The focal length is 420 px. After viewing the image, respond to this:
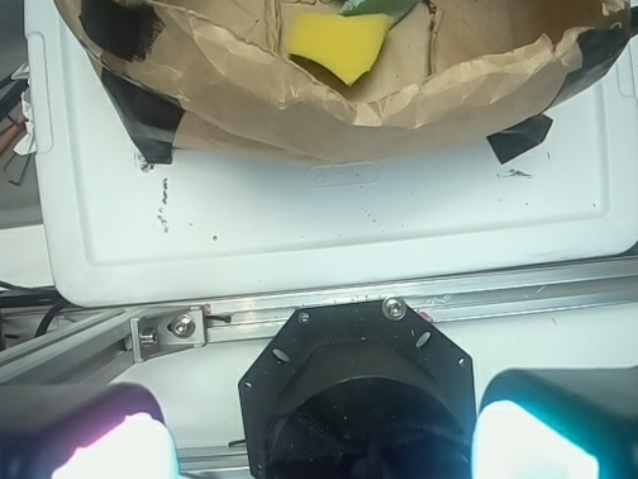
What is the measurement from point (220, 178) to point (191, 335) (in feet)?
0.343

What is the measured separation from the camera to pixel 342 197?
10.94 inches

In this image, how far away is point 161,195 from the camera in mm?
278

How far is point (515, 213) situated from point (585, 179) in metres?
0.055

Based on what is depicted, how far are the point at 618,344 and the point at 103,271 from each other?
347mm

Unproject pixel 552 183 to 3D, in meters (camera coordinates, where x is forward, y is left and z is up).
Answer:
(0.278, -0.156, 0.038)

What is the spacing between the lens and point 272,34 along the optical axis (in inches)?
10.72

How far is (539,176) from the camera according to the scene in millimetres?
279

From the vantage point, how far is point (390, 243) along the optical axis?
274 millimetres

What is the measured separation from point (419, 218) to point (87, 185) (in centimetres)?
22.4

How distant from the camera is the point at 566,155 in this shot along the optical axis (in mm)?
280

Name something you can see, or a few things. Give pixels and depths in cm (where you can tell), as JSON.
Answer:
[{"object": "yellow sponge", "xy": [337, 44]}, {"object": "white board", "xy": [369, 207], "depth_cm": 27.7}, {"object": "aluminium rail", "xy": [494, 289], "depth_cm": 27.1}]

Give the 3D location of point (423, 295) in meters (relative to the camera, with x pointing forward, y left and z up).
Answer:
(0.271, -0.068, -0.036)

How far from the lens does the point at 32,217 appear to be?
0.278 m

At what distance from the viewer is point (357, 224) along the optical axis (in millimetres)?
276
